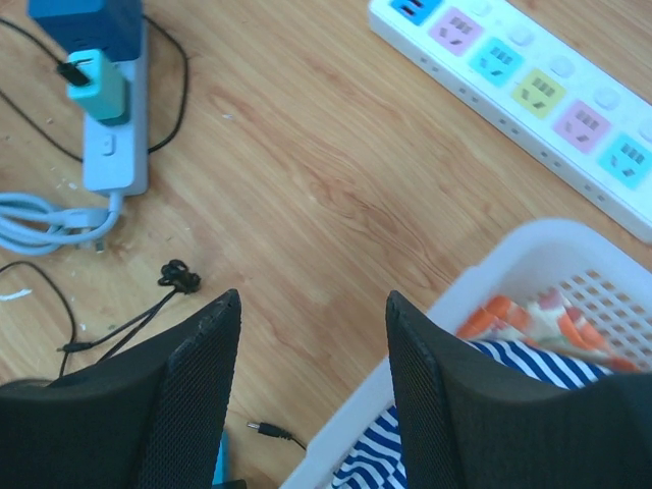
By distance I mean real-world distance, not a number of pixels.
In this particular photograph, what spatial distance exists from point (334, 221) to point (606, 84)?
0.240 meters

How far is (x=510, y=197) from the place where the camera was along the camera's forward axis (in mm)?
360

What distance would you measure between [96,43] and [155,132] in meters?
0.082

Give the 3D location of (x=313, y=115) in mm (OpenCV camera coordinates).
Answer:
(-11, -113, 386)

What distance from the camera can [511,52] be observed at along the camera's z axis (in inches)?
13.70

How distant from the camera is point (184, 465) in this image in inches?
3.56

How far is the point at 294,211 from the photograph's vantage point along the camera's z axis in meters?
0.373

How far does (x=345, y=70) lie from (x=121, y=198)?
0.223 m

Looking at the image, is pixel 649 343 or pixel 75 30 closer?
pixel 649 343

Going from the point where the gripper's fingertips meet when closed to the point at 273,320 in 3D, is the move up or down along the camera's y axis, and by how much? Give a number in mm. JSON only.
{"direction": "down", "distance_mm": 43}

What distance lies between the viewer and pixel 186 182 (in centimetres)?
38.4

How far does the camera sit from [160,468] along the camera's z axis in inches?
3.06

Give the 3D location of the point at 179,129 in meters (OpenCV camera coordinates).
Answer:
(-0.131, -0.103, 0.393)

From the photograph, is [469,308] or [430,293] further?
[430,293]

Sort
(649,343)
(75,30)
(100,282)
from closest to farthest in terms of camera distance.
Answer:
(649,343)
(75,30)
(100,282)

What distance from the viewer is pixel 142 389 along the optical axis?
7.1 centimetres

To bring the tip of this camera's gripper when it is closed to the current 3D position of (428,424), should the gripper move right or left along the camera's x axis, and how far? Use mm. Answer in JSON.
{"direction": "right", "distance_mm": 23}

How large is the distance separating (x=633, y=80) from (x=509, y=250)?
24.1 cm

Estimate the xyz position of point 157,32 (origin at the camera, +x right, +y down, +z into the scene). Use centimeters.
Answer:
(-15.9, -20.1, 41.2)

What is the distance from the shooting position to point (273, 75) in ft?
1.295

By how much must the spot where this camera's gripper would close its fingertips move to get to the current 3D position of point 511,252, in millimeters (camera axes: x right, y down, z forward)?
(112, -14, 102)

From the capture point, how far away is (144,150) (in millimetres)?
377

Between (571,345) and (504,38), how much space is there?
0.798ft

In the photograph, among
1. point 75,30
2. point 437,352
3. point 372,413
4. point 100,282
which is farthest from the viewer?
point 100,282

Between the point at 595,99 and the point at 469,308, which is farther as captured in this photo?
the point at 595,99

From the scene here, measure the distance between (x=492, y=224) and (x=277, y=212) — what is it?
0.179m

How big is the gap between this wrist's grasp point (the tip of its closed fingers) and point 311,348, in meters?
0.214
